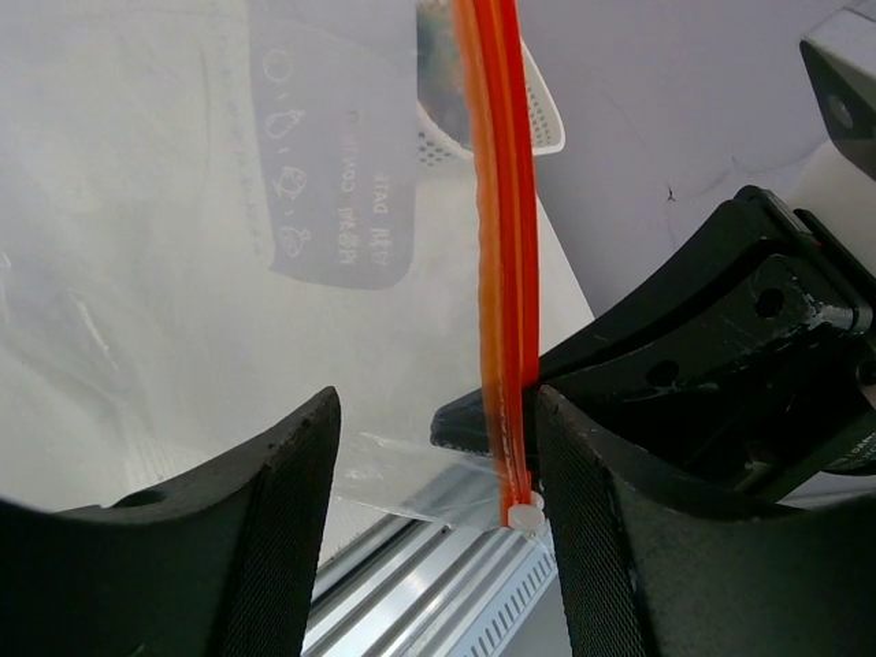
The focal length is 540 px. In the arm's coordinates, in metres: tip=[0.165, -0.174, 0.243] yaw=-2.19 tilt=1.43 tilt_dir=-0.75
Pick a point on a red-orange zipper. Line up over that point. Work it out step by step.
Red-orange zipper: pixel (509, 356)
Where the gripper would land: (144, 509)
Gap right in the picture ≈ 0.020 m
Gap up in the picture ≈ 0.015 m
Picture right, in the arm's axes = (cos(yaw), sin(yaw)) = (cos(-2.19), sin(-2.19)) = (-0.580, -0.814)
Picture up, in the arm's axes = (-sin(yaw), cos(yaw)) = (0.814, -0.580)
Move = gap right · picture right + gap up · picture up = 0.020 · (-0.580, -0.814) + 0.015 · (0.814, -0.580) = (0.001, -0.025) m
Target = tip + move = (0.165, -0.174) + (0.001, -0.025) = (0.166, -0.199) m
Distance to move = √(0.001² + (-0.025)²) = 0.025 m
Lined up to begin with (within 0.02 m)? 0.025 ≥ 0.02, so no
